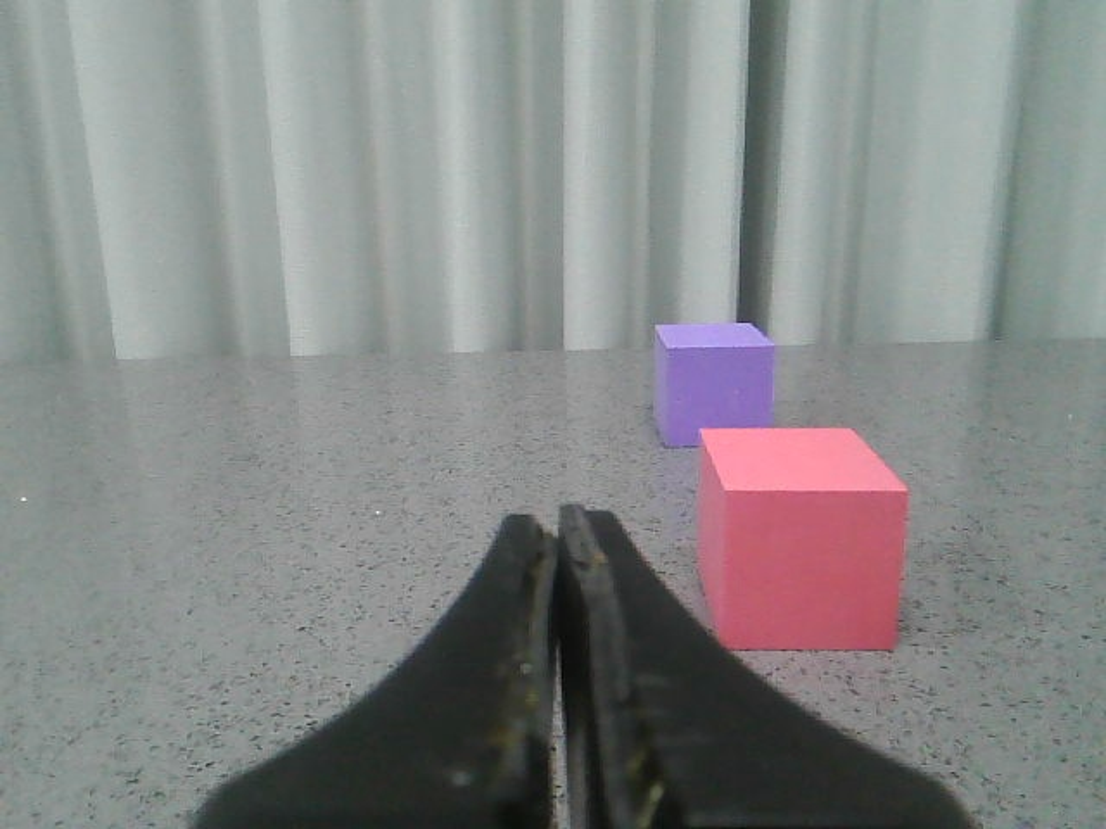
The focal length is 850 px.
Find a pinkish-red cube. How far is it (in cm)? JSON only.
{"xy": [799, 537], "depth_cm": 28.5}
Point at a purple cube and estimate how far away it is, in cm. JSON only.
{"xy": [712, 382], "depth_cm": 47.9}
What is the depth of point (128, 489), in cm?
44.8
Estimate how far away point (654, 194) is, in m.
0.717
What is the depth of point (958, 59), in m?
0.669
